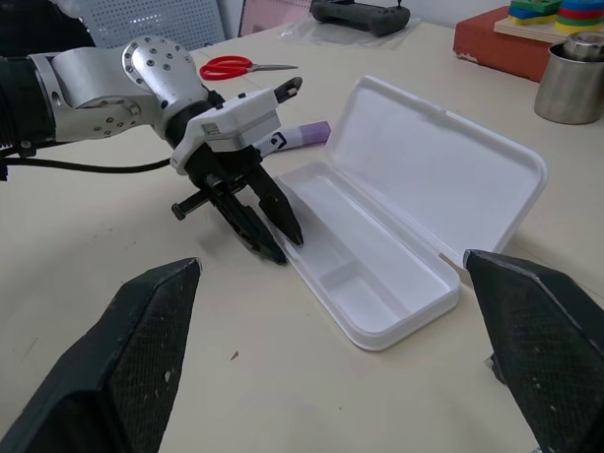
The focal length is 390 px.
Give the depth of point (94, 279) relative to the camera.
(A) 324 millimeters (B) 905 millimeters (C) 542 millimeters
A
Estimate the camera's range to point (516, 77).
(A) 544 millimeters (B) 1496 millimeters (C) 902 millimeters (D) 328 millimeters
A
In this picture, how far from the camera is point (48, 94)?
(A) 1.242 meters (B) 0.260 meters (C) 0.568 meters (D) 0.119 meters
B
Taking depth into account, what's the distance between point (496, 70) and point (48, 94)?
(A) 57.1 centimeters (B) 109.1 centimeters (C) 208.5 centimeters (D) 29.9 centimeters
A
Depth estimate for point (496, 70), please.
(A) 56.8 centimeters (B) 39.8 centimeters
A
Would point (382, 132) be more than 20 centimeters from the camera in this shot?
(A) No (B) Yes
B
